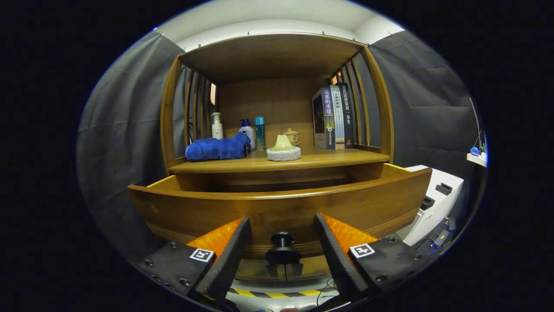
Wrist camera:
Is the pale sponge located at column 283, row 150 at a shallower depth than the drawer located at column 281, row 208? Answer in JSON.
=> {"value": false}
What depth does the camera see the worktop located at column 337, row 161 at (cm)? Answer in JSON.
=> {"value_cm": 27}
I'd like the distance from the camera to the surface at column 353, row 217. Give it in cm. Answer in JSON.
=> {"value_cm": 15}
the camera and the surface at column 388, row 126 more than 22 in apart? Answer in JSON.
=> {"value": false}
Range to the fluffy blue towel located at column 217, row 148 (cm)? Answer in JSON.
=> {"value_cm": 35}
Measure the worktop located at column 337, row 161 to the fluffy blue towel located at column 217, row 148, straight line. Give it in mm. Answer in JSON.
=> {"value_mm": 302}
